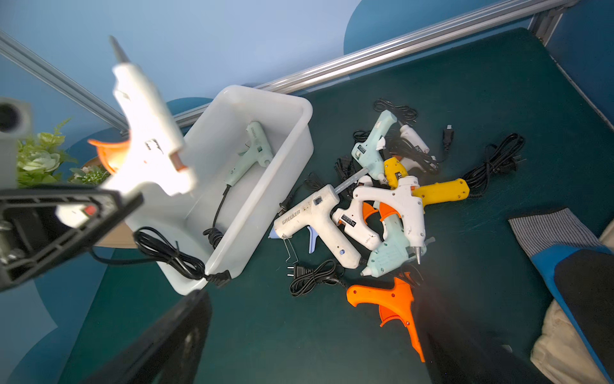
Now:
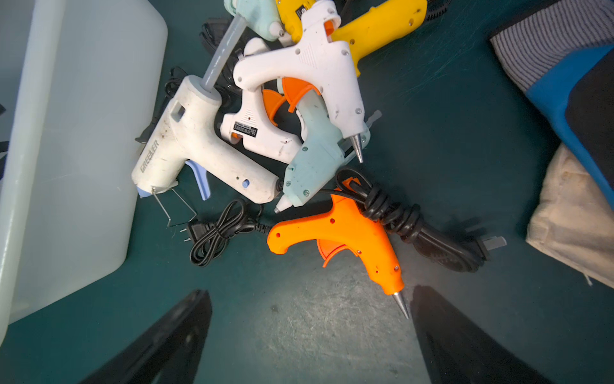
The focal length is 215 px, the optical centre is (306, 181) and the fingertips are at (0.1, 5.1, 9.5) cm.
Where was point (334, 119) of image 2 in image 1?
[407, 234]
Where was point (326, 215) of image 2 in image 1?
[389, 290]
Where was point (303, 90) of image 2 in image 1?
[391, 212]
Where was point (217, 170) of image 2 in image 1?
[327, 238]
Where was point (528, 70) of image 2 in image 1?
[531, 245]
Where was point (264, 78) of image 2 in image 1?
[369, 199]
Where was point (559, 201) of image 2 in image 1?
[553, 337]
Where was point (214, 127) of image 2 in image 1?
[330, 213]
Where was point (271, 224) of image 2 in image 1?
[348, 284]
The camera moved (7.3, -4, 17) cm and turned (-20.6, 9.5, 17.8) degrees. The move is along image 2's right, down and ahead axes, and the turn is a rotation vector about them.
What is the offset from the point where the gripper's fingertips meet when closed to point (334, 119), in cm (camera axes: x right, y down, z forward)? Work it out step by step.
Match in image 1: (407, 234)
Lens distortion: small, but non-square pixels can throw off triangulation
Estimated depth ≈ 18.8 cm
Right of the camera ≈ 2.4 cm
Down from the camera ≈ -5.0 cm
Offset = (right, down, depth) - fingertips = (2.4, -5.0, 18.8) - (0.1, 5.1, 9.5) = (2.3, -10.1, 9.3) cm
Between the fingers? no
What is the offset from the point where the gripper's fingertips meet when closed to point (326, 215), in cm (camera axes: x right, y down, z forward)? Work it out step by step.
Match in image 1: (389, 290)
Lens distortion: small
Without the rotation = (389, 290) rotated by (20.6, -9.5, -17.8) degrees = (359, 182)
Shift in x = 359 - 326 = 33 px
Pixels from centre = 359 - 306 = 53 px
Depth = (focal length * move right - pixels from centre * move ahead) / shift = (215 * 7.3 - 53 * 17) / 33 = (1569.5 - 901) / 33 = 668.5 / 33 = 20.3 cm
Right of the camera ≈ 1.8 cm
Down from the camera ≈ 3.0 cm
Offset = (right, down, depth) - fingertips = (1.8, 3.0, 20.3) - (0.1, 5.1, 9.5) = (1.7, -2.1, 10.8) cm
Between the fingers? no
